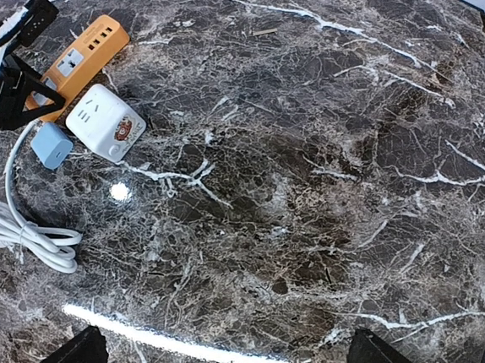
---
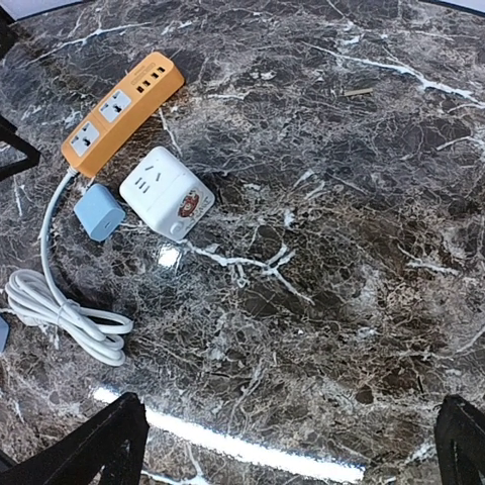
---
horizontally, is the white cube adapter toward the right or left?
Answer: left
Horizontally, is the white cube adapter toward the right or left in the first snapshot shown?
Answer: left
